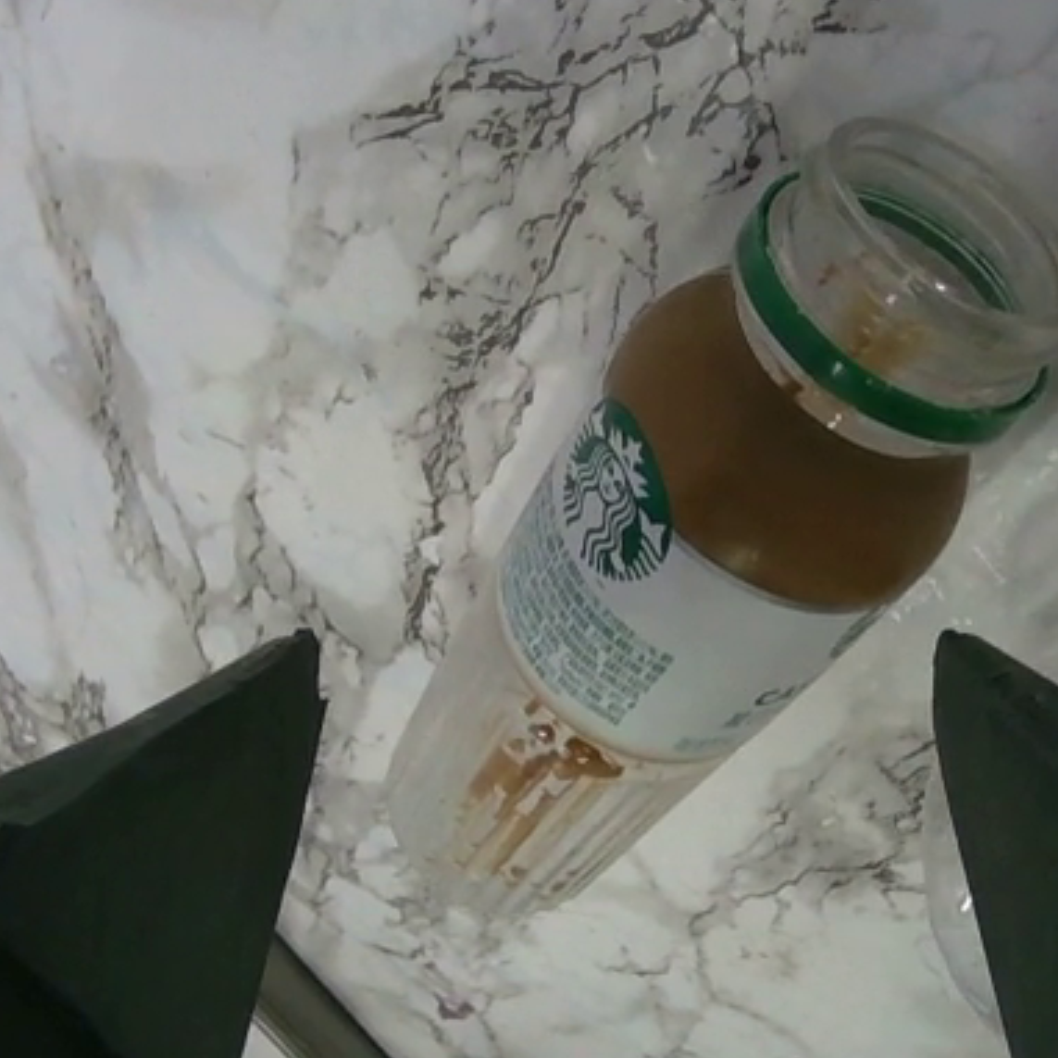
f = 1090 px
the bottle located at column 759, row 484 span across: 4.7 cm.
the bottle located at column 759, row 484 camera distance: 12.8 cm.
